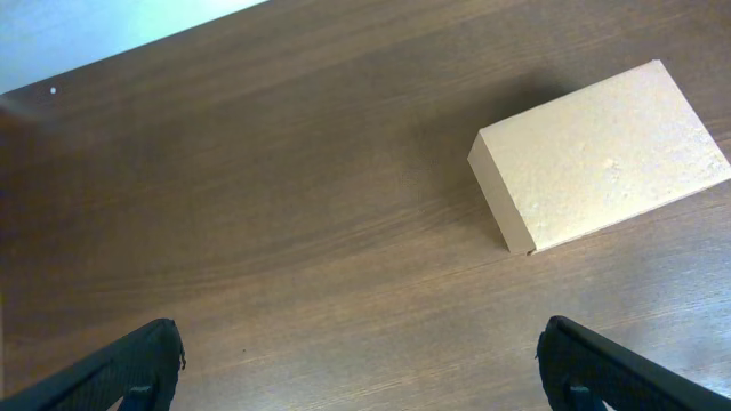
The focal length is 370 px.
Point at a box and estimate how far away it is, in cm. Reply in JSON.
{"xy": [608, 153], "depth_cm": 36.3}
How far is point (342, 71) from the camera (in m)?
0.543
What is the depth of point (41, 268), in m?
0.545
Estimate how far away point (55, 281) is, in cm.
53.7
